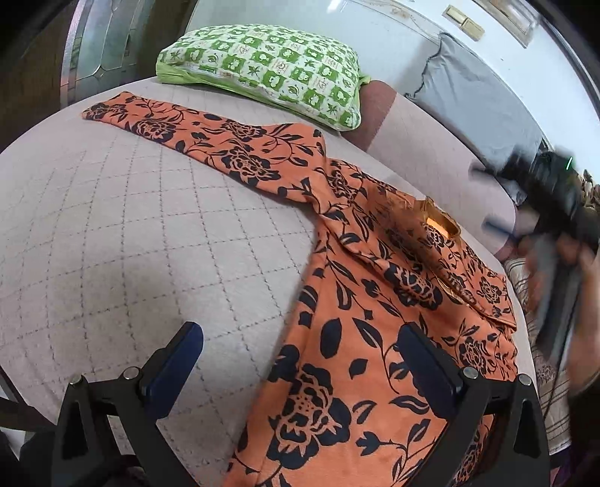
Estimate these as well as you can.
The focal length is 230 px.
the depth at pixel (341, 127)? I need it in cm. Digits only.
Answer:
47
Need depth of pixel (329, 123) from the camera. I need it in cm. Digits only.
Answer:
46
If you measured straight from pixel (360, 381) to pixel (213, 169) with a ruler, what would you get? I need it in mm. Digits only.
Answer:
242
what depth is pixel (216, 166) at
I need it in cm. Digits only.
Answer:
22
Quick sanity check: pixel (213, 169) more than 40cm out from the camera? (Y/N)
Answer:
N
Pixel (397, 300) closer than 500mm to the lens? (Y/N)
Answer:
Y
